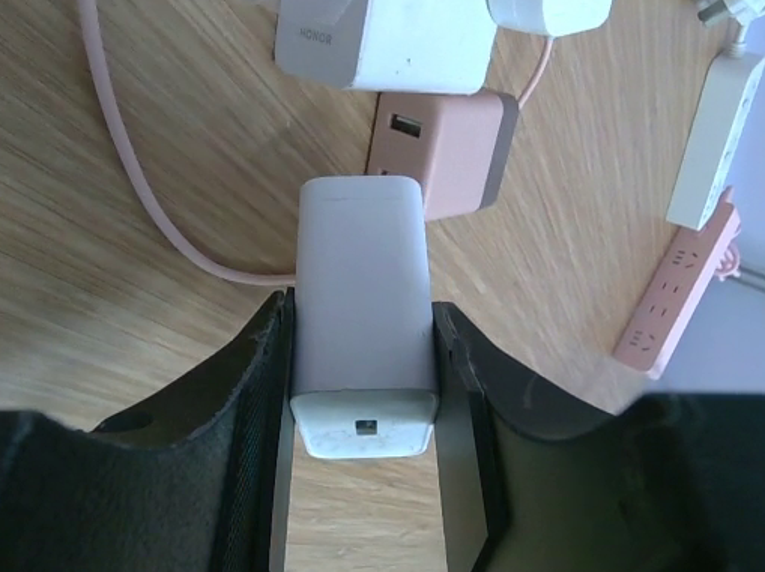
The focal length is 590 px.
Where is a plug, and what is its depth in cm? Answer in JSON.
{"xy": [445, 141], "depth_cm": 17.2}
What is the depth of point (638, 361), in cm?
58.7
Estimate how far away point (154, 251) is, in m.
0.140
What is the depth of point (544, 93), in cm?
26.6
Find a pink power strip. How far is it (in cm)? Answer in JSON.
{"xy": [696, 254], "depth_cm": 60.3}
